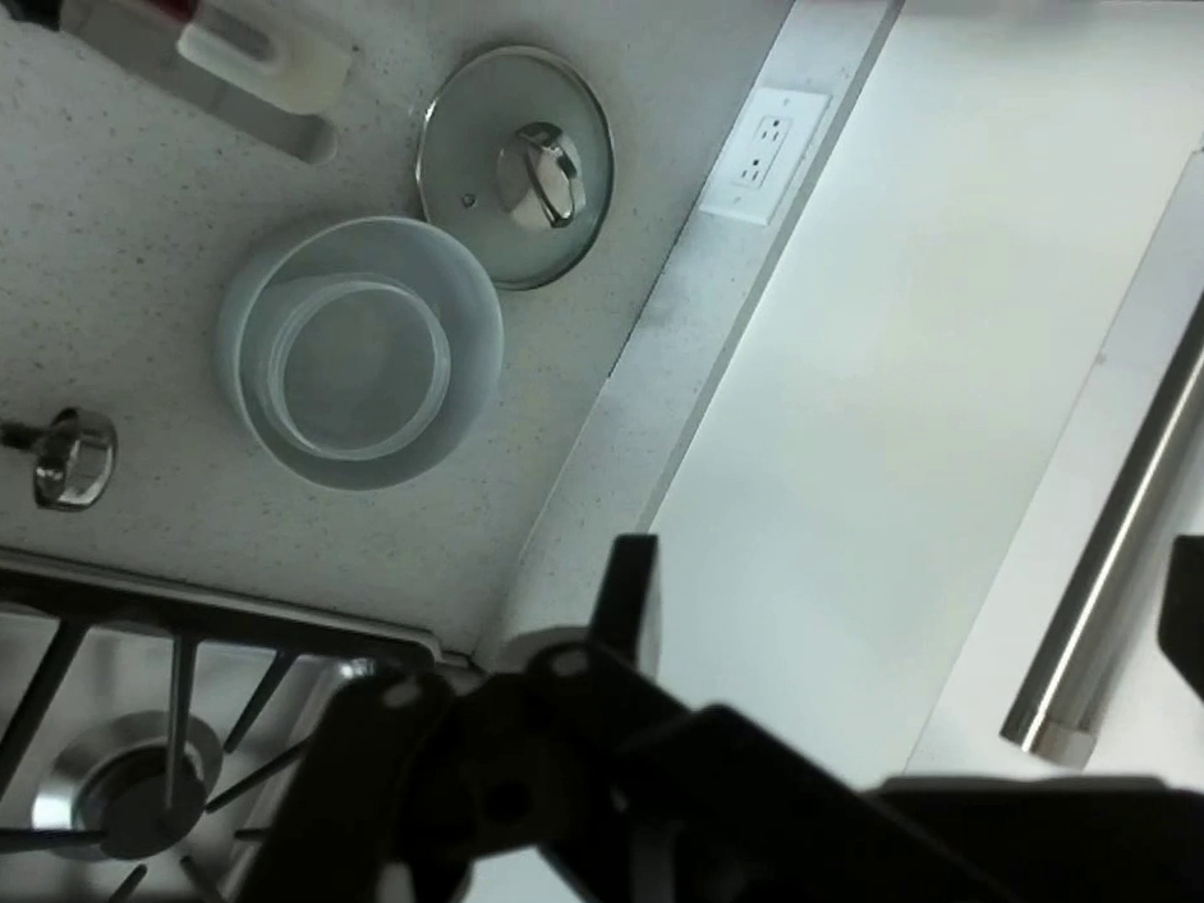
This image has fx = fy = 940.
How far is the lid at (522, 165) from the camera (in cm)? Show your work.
Physical size ≈ 16.4 cm
Edges: (442, 87), (595, 236)
Apparent size = sqrt((595 - 442)^2 + (236 - 87)^2) = 214 px
Distance from the camera = focal length * physical size / apparent size = 940 * 16.4 / 214 = 72.0 cm
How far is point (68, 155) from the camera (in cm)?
49.2
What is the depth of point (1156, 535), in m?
0.247
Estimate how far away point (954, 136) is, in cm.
75.4
